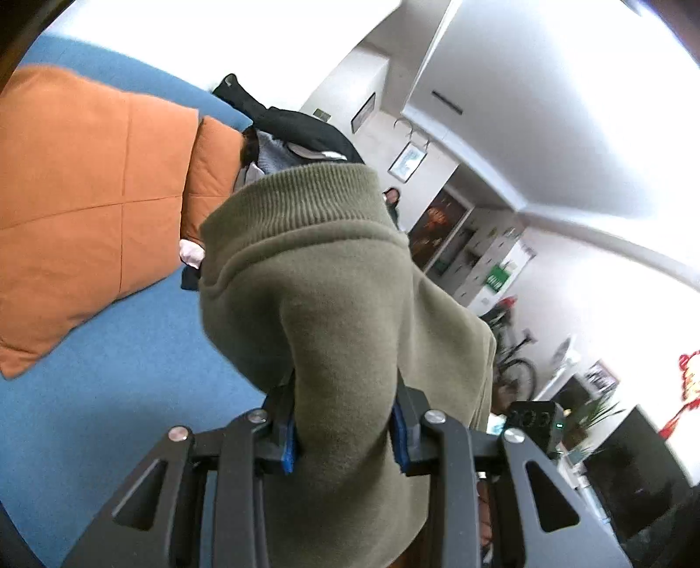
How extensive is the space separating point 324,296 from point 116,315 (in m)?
0.503

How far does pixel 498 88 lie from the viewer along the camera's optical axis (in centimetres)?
180.0

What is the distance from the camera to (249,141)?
2.398ft

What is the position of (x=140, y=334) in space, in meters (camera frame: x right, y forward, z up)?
(-0.369, 0.382, -0.067)

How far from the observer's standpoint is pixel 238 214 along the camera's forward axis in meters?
0.102

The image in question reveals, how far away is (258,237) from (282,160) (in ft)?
2.535

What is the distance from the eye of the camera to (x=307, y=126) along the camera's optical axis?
71.1 centimetres

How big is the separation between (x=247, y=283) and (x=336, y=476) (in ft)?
0.254

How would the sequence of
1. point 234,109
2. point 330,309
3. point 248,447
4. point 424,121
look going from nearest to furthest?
point 248,447 < point 330,309 < point 234,109 < point 424,121

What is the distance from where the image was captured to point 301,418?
0.083 meters

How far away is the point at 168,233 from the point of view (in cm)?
48.3

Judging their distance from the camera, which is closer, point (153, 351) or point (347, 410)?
point (347, 410)

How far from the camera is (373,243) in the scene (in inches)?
4.02

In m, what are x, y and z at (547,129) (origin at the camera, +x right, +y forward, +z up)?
(2.116, 1.788, 1.747)

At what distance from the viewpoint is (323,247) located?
95 mm

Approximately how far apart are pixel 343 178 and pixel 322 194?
0.041 ft

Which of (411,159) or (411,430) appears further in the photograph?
(411,159)
